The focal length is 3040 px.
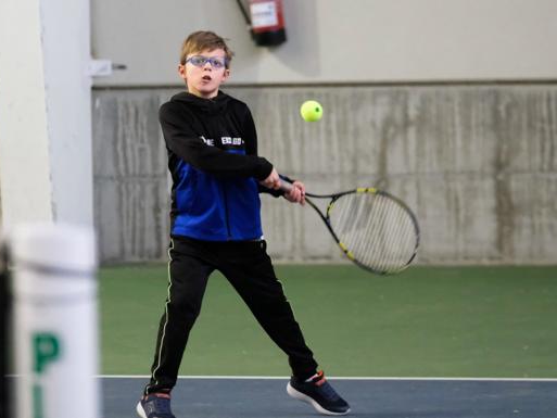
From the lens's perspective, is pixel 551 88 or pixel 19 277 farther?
pixel 551 88

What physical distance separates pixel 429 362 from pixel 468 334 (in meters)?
1.74

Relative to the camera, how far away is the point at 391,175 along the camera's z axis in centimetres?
2284

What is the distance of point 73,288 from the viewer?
4875 millimetres

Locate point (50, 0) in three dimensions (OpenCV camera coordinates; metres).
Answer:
(-1.61, -1.47, 21.38)

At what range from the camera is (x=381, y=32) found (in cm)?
2238

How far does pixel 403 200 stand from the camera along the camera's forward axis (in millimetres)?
22977

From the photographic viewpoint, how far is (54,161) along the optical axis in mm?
21485

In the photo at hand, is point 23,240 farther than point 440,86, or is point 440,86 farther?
point 440,86

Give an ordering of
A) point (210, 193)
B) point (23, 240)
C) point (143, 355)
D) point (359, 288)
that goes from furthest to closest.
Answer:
point (359, 288), point (143, 355), point (210, 193), point (23, 240)

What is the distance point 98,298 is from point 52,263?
1426cm

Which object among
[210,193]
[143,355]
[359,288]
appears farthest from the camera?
[359,288]

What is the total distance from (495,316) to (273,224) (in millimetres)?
5929

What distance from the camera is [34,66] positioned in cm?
2126

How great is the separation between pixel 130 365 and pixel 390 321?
3.21m

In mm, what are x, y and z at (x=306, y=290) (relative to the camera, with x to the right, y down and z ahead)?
(184, 532, 19838)

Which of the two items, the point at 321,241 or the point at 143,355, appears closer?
the point at 143,355

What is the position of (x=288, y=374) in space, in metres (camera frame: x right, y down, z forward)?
(0.04, 0.73, 13.51)

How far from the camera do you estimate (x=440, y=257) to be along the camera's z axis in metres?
22.8

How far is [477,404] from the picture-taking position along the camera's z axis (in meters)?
11.7

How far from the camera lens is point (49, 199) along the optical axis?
70.6ft

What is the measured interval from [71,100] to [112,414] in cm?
1068

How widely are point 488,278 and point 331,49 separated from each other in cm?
253
